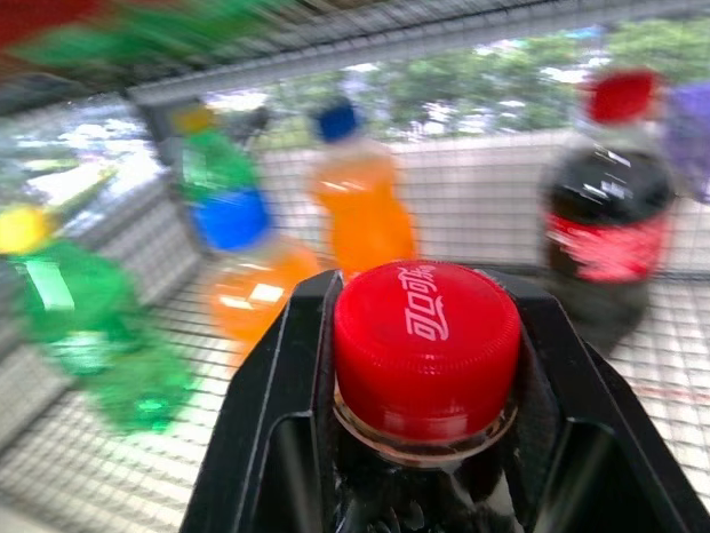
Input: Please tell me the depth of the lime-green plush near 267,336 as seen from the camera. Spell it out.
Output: Not in the image.
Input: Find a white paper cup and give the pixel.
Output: No white paper cup in this image.
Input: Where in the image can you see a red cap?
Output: 428,345
